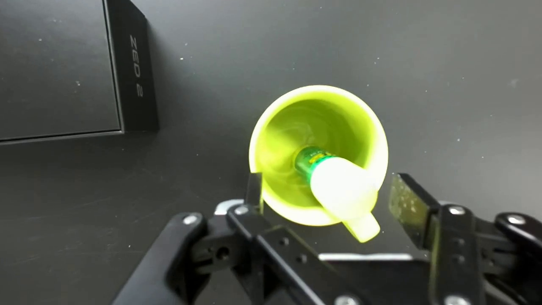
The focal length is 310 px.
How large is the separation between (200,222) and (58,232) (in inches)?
9.55

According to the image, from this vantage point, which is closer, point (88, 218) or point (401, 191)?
point (401, 191)

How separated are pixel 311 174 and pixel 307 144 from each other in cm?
7.6

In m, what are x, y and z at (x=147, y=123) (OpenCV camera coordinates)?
(-0.099, -0.024, 0.246)

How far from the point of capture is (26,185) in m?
0.274

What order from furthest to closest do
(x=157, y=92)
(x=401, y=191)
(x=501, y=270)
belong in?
(x=157, y=92) → (x=401, y=191) → (x=501, y=270)

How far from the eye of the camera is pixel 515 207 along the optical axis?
303mm

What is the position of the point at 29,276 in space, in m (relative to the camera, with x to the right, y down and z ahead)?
(-0.220, 0.111, 0.282)

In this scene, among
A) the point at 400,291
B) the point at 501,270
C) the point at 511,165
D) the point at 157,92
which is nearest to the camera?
the point at 400,291

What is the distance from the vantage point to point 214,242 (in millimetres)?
112

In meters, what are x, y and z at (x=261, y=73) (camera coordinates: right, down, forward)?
(-0.010, -0.072, 0.277)

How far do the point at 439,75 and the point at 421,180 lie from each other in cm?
9.9

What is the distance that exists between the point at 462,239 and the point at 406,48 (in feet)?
0.765

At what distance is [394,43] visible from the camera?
28.2cm

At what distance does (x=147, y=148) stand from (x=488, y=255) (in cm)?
25.5

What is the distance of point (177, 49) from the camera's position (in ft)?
0.890

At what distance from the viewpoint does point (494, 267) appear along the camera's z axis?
0.114 m

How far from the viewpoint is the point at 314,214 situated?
0.200 m

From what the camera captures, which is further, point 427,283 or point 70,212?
point 70,212

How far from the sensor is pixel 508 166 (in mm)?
299

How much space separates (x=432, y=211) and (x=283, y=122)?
158mm

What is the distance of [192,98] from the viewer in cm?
27.6
